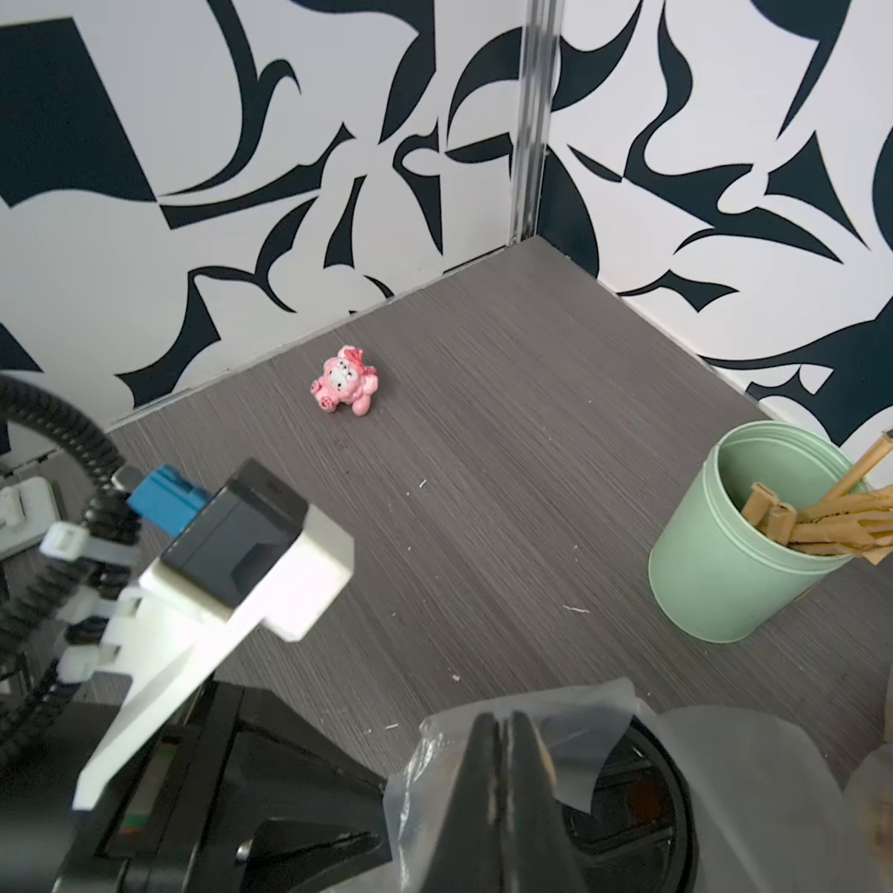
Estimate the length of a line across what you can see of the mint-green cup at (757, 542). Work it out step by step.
Physical size: about 17.7 cm
Opposite edges: (700, 639), (821, 437)
Apparent size = sqrt((821 - 700)^2 + (639 - 437)^2) = 235 px
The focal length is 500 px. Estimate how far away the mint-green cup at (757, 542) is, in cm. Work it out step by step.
Distance from the camera = focal length * physical size / apparent size = 500 * 17.7 / 235 = 37.7 cm
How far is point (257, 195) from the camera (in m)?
0.539
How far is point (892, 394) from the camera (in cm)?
50.6
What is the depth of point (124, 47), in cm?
40.5
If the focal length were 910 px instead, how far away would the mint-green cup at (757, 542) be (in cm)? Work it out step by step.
Distance from the camera = focal length * physical size / apparent size = 910 * 17.7 / 235 = 68.5 cm
